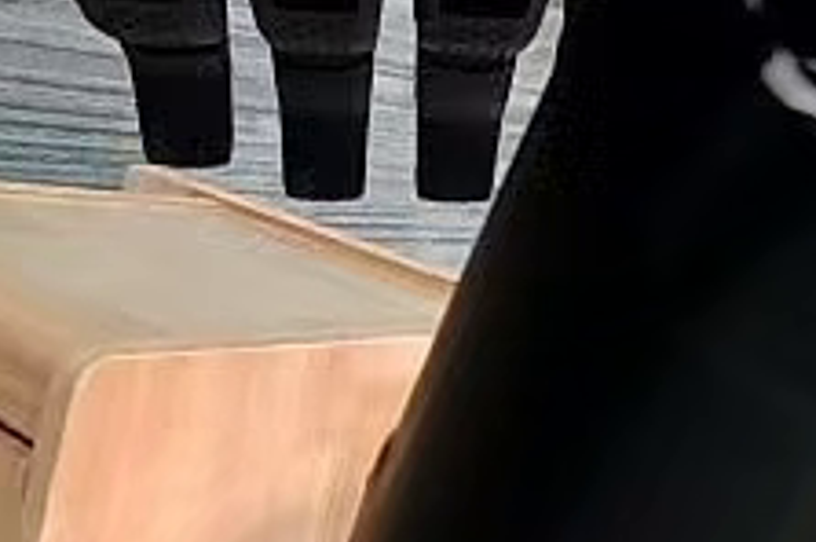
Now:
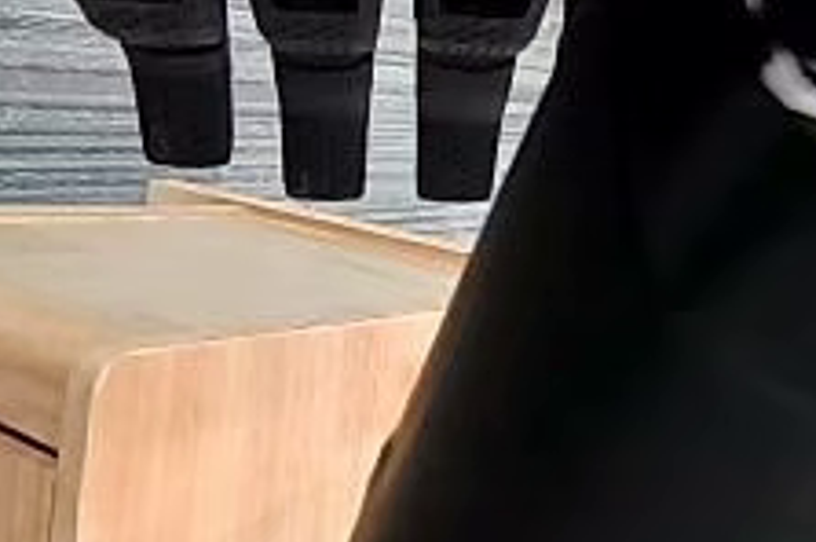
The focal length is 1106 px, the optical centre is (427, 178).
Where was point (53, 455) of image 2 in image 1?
[28, 445]
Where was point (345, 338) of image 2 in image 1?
[316, 358]
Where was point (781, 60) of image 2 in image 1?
on the gripper
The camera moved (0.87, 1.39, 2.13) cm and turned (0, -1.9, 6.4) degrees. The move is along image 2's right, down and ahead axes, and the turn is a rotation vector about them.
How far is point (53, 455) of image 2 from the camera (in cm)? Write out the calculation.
In image 1: (28, 445)
Lens distortion: small
Corrected for the turn = (28, 445) rotated by (0, 1.9, -6.4) degrees = (101, 482)
Disparity in x = 101 − 53 = 48 px
Pixels from centre = 101 − 427 = -326 px
Depth = (focal length × move right − pixels from centre × move ahead) / disparity = (1106 × 0.87 − (-326) × 2.13) / 48 = (962.22 − (-694.38)) / 48 = 1656.6 / 48 = 34.5 cm
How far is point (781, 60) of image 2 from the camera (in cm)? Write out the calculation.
In image 1: it moves with the camera, so can't triangulate
Depth by eye ≈ 5.9 cm
